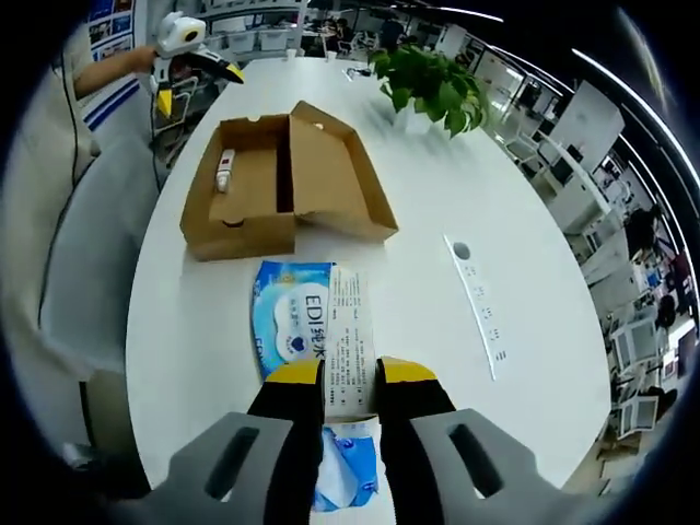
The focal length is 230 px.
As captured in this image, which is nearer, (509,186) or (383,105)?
(509,186)

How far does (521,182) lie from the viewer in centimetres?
66.4

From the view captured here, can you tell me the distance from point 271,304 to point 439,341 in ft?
0.781

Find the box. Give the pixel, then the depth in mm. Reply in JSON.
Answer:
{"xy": [279, 182], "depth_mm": 408}

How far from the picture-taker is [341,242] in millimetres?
366

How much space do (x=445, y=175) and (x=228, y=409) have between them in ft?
2.137

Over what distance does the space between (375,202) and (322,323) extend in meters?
0.226

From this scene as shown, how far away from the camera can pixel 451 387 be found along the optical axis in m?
0.273

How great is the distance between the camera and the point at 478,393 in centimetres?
27.1

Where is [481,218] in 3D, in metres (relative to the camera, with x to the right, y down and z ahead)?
(0.308, -0.096, 0.477)

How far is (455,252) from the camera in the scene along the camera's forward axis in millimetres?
403

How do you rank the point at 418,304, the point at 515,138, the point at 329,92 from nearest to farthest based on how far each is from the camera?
1. the point at 418,304
2. the point at 329,92
3. the point at 515,138

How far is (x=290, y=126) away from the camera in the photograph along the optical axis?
0.373 metres

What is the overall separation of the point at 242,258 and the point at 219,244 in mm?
50

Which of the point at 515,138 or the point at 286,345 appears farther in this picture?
the point at 515,138

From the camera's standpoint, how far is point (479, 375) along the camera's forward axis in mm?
286

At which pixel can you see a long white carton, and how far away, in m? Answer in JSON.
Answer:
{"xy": [350, 334], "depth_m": 0.124}

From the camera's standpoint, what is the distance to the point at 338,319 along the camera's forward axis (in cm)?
13.2

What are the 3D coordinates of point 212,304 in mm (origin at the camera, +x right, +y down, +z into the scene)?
(-191, 63, 274)
